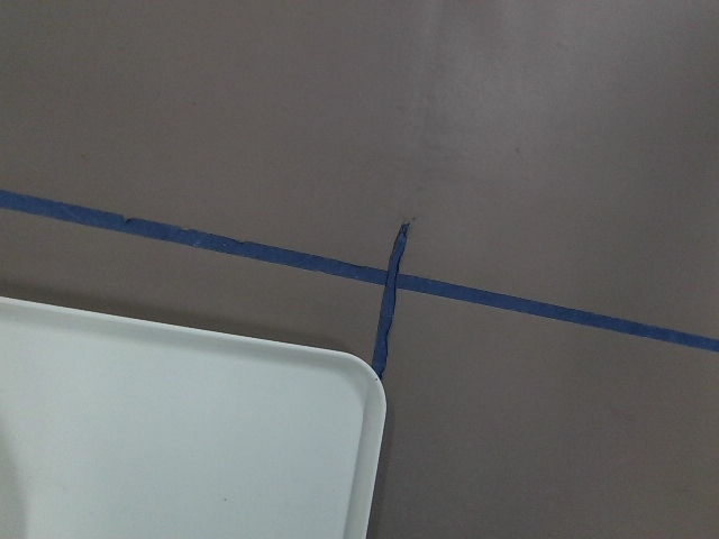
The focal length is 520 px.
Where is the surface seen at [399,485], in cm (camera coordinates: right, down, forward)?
(2.5, 13.7, 33.6)

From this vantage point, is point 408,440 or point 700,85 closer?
point 408,440

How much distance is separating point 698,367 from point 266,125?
373 millimetres

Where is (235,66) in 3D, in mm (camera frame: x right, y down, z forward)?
(-78, -128, 326)

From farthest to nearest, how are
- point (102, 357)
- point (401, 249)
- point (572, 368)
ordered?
point (572, 368), point (401, 249), point (102, 357)

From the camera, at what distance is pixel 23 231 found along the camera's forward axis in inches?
11.30

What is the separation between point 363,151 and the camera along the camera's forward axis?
13.58 inches

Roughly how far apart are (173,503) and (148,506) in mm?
13

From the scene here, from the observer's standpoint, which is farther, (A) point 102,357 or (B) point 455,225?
(B) point 455,225

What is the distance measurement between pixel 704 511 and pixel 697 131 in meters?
0.301

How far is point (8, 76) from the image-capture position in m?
0.291

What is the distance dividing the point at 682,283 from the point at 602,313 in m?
0.080

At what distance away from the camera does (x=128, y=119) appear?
30.6 cm

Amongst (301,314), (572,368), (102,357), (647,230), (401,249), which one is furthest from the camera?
(647,230)

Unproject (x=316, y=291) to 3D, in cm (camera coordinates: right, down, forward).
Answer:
(-2.8, 1.2, 33.0)

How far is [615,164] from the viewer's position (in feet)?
1.313

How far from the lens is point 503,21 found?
0.382 metres

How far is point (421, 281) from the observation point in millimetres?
350

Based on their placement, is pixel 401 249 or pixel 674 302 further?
pixel 674 302

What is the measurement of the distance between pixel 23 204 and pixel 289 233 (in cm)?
14.8

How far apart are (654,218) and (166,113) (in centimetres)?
36.1

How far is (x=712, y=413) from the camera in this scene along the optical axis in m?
0.409

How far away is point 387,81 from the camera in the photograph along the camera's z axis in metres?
0.353
